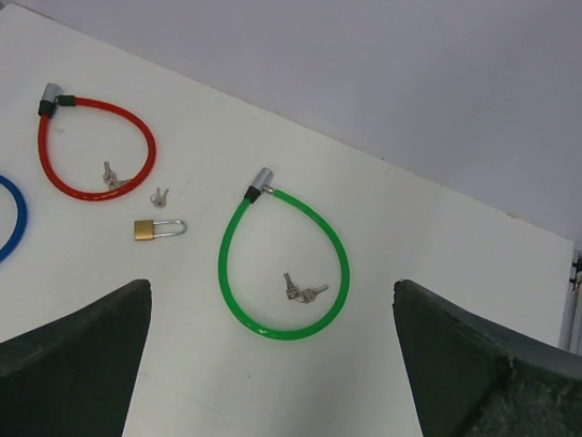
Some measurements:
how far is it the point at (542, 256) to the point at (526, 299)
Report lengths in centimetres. 8.2 centimetres
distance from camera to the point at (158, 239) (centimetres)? 59.7 centimetres
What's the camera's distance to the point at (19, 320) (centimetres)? 52.2 centimetres
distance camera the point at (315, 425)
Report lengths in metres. 0.501 metres
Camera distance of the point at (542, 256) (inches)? 25.7 inches
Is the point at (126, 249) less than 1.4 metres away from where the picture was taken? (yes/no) yes
